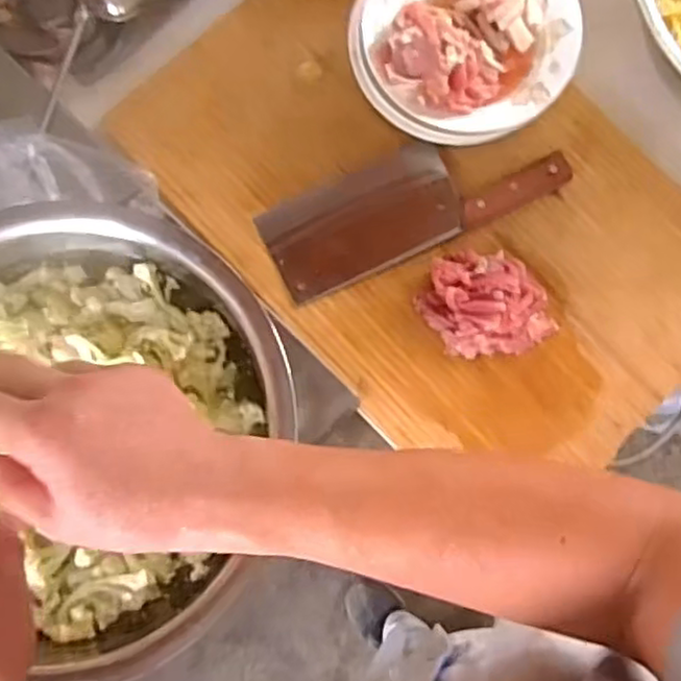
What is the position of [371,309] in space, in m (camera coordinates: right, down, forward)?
(0.031, -0.030, 0.697)

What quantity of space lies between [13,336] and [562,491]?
1.481ft

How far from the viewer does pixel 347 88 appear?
74.0cm

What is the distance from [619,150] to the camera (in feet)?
2.39

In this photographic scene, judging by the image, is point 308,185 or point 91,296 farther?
point 308,185

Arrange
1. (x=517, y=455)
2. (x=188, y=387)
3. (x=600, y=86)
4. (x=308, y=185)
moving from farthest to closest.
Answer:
(x=600, y=86) → (x=308, y=185) → (x=517, y=455) → (x=188, y=387)

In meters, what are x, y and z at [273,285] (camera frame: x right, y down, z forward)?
(-0.064, -0.053, 0.707)

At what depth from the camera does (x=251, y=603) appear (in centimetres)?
138.6

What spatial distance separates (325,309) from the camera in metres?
0.70

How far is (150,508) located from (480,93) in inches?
20.22

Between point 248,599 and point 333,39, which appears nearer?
point 333,39

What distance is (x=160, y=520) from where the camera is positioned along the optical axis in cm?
34.2

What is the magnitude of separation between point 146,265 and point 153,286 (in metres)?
0.02

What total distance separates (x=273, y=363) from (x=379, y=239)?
0.717 feet

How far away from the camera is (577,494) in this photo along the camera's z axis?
13.28 inches

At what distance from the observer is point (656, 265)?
693 millimetres

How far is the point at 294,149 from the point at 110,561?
421 millimetres

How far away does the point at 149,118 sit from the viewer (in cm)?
73.8

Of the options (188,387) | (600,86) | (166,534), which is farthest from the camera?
(600,86)

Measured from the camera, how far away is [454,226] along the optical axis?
2.281ft

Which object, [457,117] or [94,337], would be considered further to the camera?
[457,117]

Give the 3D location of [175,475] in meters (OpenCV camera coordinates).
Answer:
(-0.079, 0.065, 0.348)

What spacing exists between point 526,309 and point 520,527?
375mm
